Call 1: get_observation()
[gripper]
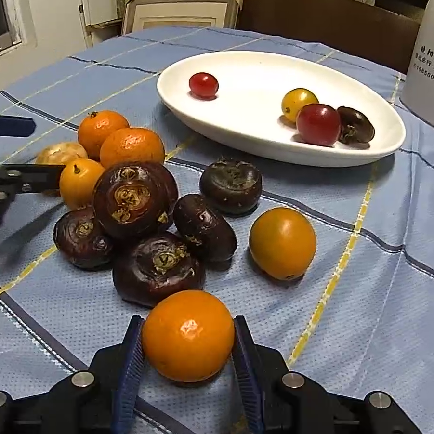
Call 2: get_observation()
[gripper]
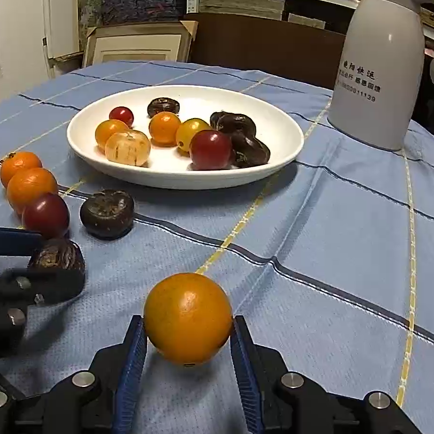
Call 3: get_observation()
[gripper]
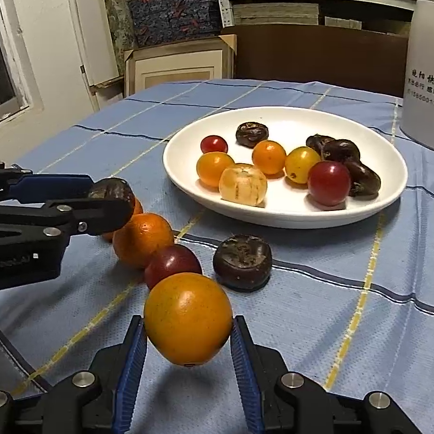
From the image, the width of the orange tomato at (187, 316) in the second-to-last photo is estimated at 34 mm.
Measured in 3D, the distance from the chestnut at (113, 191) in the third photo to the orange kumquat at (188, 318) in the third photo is 105 mm.
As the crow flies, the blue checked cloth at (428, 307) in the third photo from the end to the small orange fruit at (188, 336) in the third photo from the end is 156 mm.
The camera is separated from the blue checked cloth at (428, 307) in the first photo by 139 mm.
